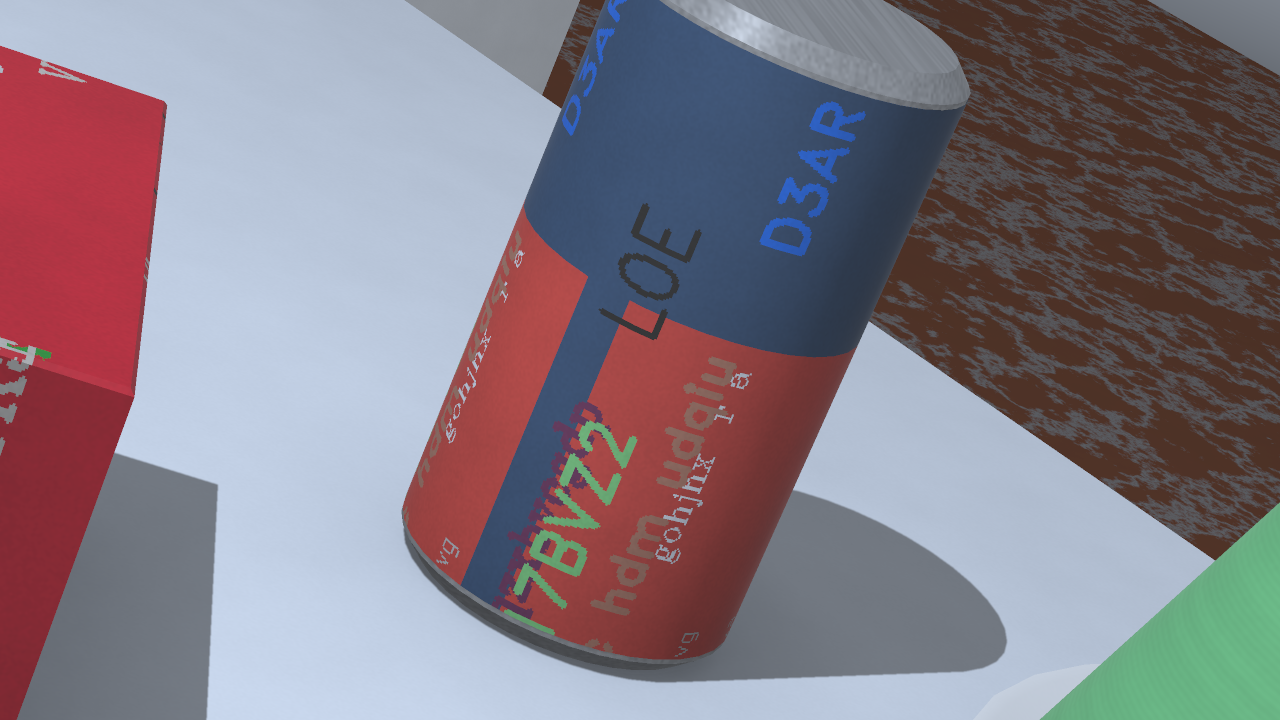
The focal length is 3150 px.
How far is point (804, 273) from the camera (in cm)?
54.2
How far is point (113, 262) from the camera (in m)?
0.448
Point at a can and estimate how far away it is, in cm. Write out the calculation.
Location: (677, 316)
Edges: (511, 234), (840, 382)
Size in the image = sqrt((840 - 511)^2 + (382 - 234)^2) = 361 px
Real size: about 6.5 cm
Distance from the camera = focal length * real size / size in the image = 3150 * 6.5 / 361 = 56.7 cm
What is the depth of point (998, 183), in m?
3.985
